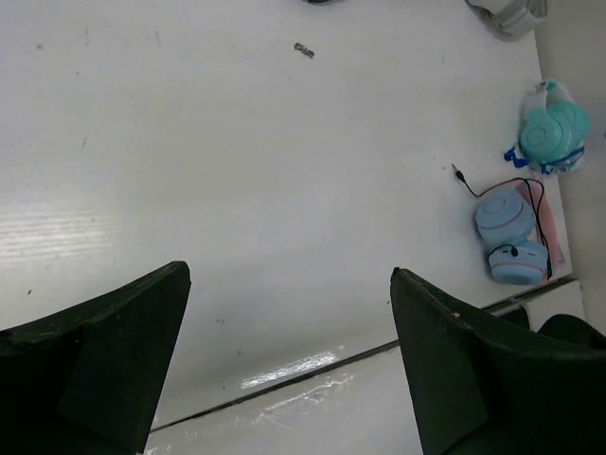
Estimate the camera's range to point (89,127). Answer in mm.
339

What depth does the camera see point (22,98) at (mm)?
316

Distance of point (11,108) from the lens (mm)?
312

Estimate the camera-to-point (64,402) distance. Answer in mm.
75

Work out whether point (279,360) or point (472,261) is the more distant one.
point (472,261)

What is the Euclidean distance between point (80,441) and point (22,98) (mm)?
342

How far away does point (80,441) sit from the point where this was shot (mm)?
82

